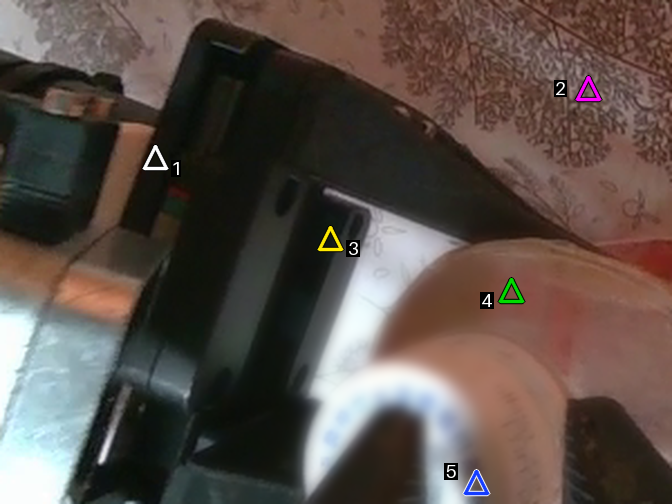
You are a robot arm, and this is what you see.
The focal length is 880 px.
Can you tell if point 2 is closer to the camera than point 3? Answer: nope
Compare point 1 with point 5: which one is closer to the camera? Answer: point 5
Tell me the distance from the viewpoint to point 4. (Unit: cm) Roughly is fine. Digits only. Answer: 15
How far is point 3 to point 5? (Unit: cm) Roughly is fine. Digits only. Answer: 10
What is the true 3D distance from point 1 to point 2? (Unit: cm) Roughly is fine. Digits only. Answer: 17
